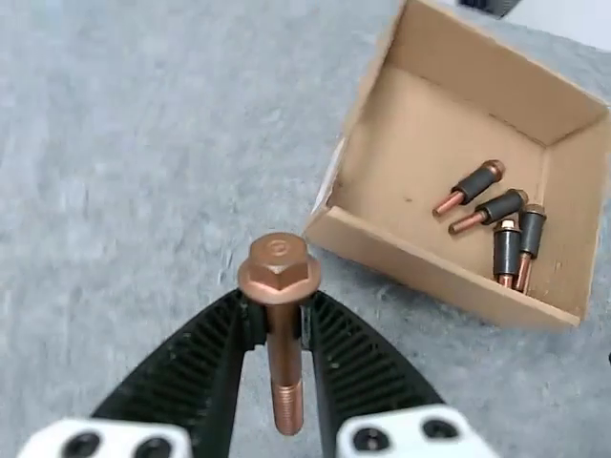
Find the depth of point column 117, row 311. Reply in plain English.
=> I'd say 27.7 cm.
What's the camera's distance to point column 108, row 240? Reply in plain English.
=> Point column 108, row 240 sits about 28.9 cm away.
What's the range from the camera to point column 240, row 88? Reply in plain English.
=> I'd say 33.5 cm.
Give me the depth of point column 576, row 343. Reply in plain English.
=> Roughly 33.2 cm from the viewpoint.
